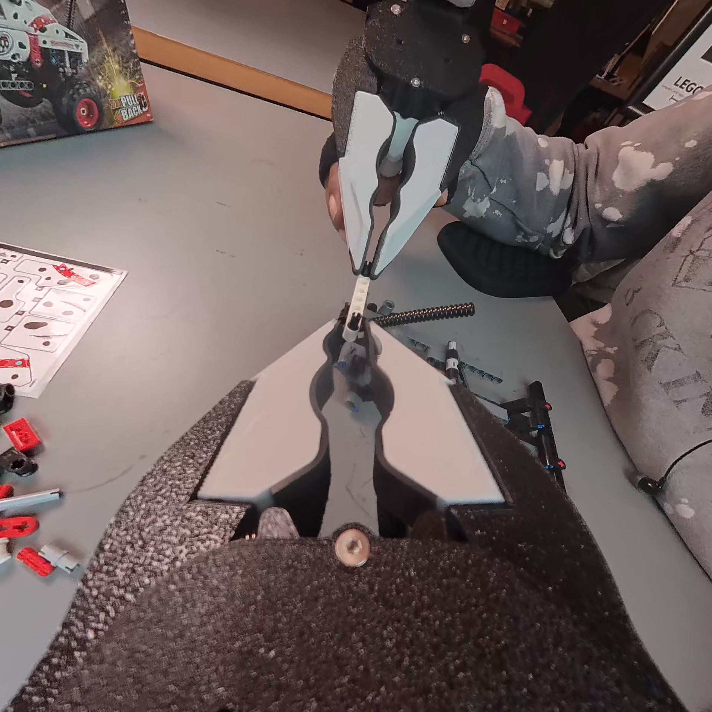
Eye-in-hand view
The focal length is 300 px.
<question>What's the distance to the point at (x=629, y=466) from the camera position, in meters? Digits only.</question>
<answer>0.255</answer>
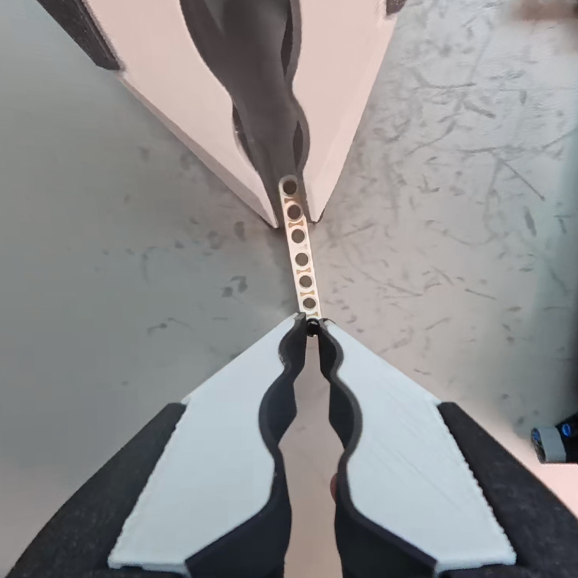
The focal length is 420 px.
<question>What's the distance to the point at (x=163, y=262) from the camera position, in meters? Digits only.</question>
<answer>0.164</answer>
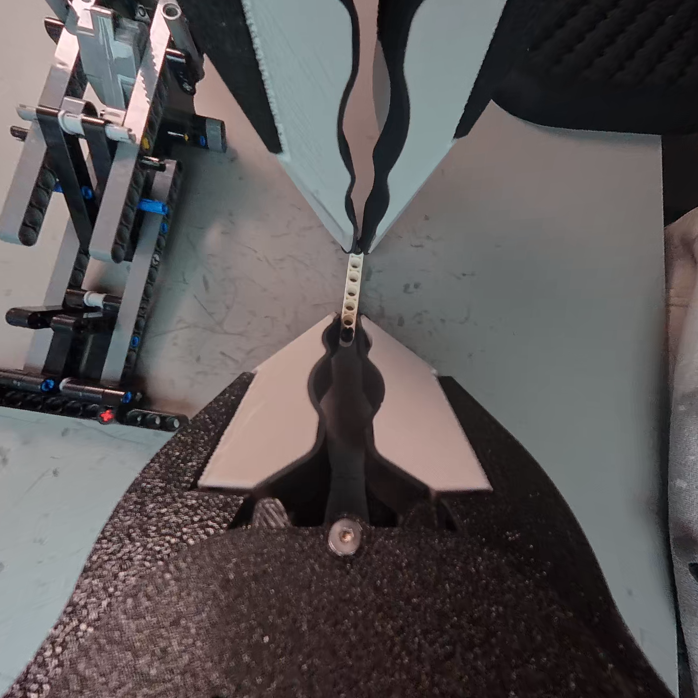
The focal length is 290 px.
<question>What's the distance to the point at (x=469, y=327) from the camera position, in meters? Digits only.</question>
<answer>0.162</answer>
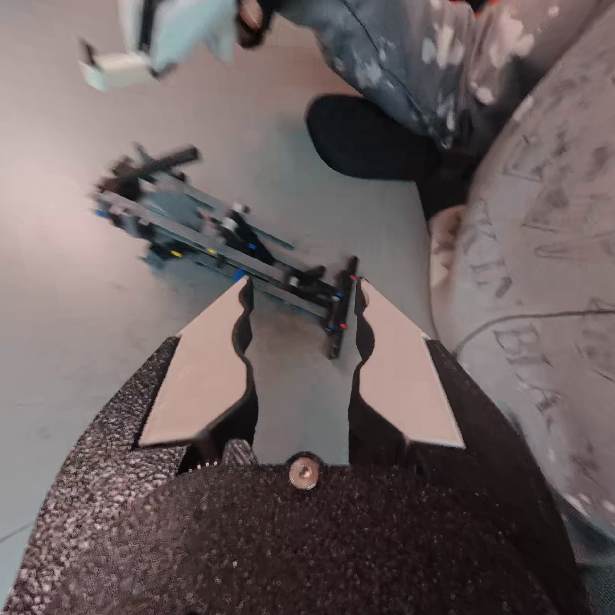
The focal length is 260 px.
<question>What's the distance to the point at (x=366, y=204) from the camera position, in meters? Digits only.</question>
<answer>0.297</answer>
